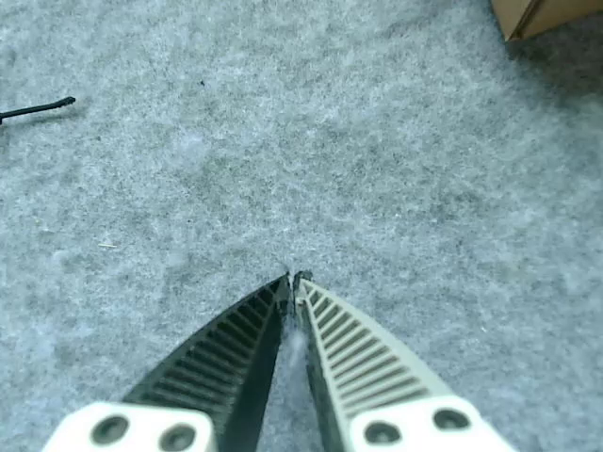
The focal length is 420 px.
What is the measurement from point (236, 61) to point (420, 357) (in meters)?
0.113

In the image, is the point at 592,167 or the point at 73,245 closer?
the point at 592,167

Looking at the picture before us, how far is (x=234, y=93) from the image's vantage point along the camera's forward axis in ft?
0.474

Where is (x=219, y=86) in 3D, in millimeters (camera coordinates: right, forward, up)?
(-28, 146, 47)

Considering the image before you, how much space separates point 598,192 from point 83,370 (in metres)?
0.174

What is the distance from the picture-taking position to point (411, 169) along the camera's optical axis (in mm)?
133

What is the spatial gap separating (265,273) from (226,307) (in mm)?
17

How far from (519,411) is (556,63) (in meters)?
0.102

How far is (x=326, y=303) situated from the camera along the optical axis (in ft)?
0.378

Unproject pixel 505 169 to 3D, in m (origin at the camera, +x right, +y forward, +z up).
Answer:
(0.061, 0.128, 0.016)

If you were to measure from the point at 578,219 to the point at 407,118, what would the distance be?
0.189 ft

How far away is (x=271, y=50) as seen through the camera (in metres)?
0.143

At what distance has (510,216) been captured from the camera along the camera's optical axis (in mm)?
127

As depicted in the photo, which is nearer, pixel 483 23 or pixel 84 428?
pixel 84 428

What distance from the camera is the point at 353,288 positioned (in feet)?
0.439

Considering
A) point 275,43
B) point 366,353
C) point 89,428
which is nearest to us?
point 89,428

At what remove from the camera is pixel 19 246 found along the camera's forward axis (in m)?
0.157

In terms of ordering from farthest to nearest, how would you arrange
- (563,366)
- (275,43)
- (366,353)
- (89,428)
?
(275,43)
(563,366)
(366,353)
(89,428)

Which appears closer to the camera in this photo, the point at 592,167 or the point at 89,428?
the point at 89,428

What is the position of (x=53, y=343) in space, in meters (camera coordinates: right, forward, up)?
(-0.088, 0.152, -0.042)

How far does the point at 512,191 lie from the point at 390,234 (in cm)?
3.8

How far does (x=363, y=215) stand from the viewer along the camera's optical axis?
135mm

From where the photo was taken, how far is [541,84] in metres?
0.127
